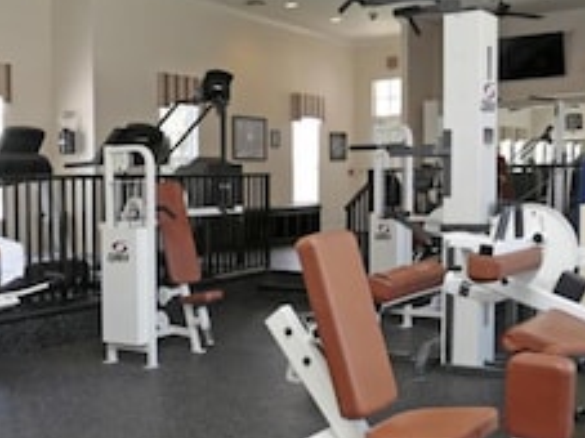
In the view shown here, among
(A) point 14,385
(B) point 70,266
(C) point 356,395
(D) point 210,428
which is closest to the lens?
(C) point 356,395

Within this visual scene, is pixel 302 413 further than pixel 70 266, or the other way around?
pixel 70 266

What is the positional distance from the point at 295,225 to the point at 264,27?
2.86m

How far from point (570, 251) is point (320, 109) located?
37.7 feet

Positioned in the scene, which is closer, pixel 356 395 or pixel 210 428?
pixel 356 395

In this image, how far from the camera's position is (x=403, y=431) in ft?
8.47

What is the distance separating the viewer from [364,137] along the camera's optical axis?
17.6 m

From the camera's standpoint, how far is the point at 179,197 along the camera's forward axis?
24.4 feet

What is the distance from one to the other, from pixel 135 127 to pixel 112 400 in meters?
2.86

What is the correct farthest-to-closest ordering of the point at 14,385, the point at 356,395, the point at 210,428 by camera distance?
the point at 14,385, the point at 210,428, the point at 356,395

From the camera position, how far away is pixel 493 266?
3.88m

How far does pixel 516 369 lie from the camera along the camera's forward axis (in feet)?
8.28

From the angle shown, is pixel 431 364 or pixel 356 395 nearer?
pixel 356 395

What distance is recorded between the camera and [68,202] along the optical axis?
27.0ft

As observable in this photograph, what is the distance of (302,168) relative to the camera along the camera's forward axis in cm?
1627

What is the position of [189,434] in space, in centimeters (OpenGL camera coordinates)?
(-47, -100, -485)

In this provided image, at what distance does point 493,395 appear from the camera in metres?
5.76

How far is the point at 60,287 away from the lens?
7472 mm

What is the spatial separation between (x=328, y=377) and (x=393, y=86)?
15091 mm

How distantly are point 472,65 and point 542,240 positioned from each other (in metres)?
1.06

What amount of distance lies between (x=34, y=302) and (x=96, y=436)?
9.14 feet

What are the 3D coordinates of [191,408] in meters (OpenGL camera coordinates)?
(-0.51, -0.98, -5.42)

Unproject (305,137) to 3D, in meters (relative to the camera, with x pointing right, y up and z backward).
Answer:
(0.15, 1.18, -16.29)
